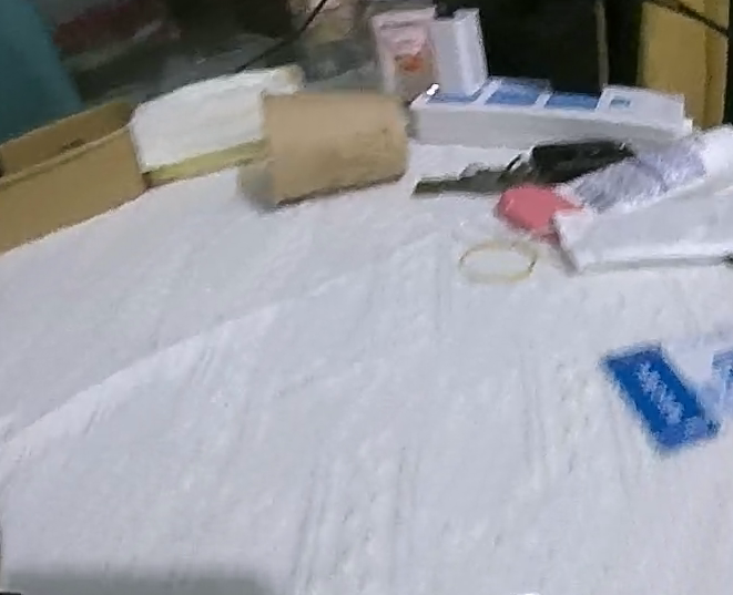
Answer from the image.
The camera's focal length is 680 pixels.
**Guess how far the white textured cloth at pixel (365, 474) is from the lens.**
23.6 centimetres

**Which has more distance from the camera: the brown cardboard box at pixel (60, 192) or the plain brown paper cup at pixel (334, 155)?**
the brown cardboard box

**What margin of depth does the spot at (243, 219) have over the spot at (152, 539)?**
20.8 centimetres

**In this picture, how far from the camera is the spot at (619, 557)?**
19.3 centimetres

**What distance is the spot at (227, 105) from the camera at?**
48.6 centimetres

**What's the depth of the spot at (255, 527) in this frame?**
22.2 centimetres

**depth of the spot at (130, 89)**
89.0 centimetres

